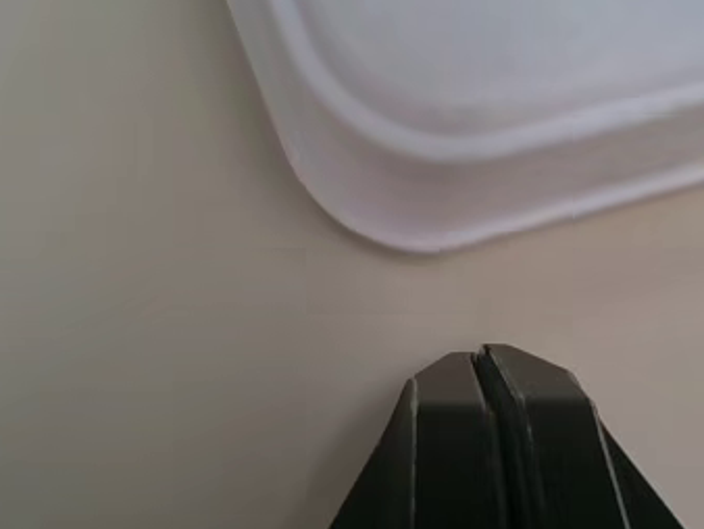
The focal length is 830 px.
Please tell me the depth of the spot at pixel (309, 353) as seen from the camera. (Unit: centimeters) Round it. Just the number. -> 10
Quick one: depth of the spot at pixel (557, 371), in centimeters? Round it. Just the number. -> 8
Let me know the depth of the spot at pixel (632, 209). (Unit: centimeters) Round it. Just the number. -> 11
